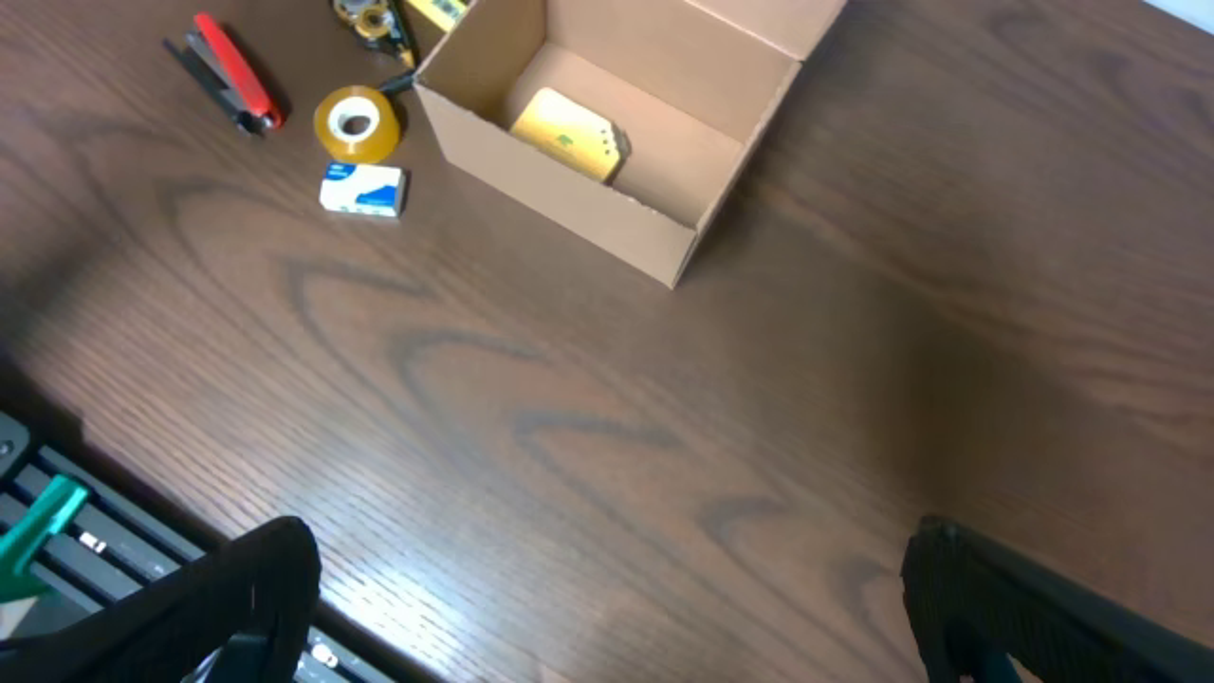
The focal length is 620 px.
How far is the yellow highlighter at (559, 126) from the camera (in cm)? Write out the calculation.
Actual size ≈ 8.0 cm
Edge pixels: (526, 108), (621, 161)
Size in pixels = √((621 - 526)² + (161 - 108)²) = 109 px
Distance from the camera = focal length × actual size / size in pixels = 620 × 8.0 / 109 = 45.5 cm
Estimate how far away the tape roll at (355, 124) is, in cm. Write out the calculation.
Actual size ≈ 5.8 cm
Edge pixels: (328, 96), (385, 154)
Size in pixels = √((385 - 328)² + (154 - 96)²) = 81 px
Distance from the camera = focal length × actual size / size in pixels = 620 × 5.8 / 81 = 44.4 cm
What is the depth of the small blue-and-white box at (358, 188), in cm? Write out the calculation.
Actual size ≈ 5.9 cm
Edge pixels: (320, 184), (403, 193)
Size in pixels = √((403 - 320)² + (193 - 184)²) = 83 px
Distance from the camera = focal length × actual size / size in pixels = 620 × 5.9 / 83 = 44.1 cm
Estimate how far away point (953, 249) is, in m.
0.45
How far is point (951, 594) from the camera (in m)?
0.08
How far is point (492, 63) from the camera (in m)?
0.42
